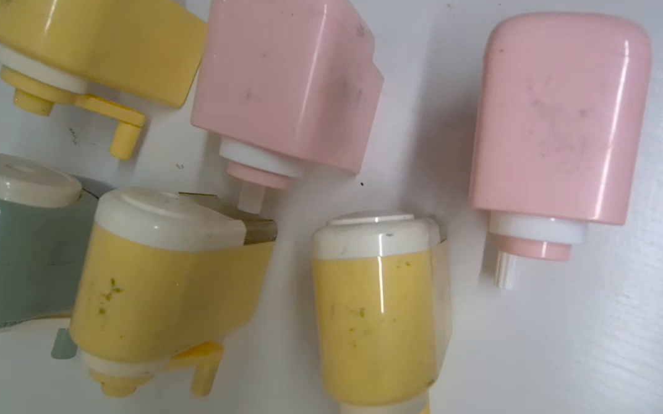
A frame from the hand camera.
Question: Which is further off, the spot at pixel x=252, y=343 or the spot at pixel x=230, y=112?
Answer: the spot at pixel x=252, y=343

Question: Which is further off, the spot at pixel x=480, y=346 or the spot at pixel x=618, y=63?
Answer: the spot at pixel x=480, y=346

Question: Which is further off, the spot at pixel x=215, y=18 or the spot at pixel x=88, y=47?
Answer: the spot at pixel x=88, y=47

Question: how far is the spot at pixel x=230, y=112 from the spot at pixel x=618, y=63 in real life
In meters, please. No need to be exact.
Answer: 0.14 m

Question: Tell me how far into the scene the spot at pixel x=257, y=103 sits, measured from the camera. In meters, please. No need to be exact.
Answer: 0.16 m

